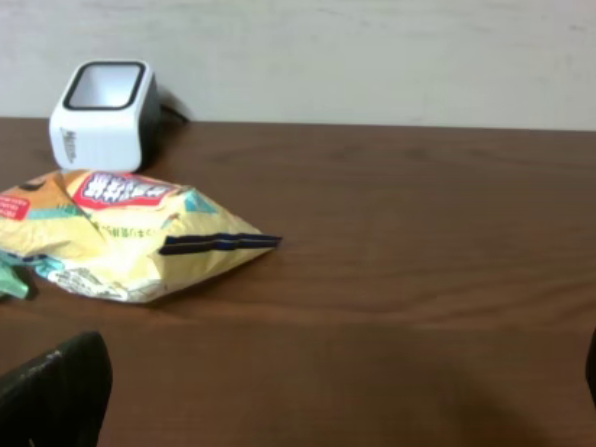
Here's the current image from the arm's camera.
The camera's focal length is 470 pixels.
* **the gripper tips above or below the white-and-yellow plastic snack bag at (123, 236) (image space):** Below
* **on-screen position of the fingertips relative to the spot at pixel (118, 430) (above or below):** Above
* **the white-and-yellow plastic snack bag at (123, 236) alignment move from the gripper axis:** Left 15.2 centimetres, down 8.7 centimetres
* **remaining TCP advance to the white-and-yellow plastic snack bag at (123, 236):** 21.4 centimetres
